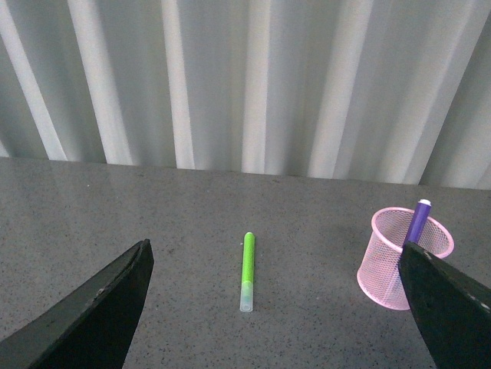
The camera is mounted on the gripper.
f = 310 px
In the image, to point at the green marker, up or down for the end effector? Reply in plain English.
Should be down.
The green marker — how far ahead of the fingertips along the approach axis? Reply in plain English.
243mm forward.
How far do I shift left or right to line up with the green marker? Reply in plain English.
It's 4mm left.
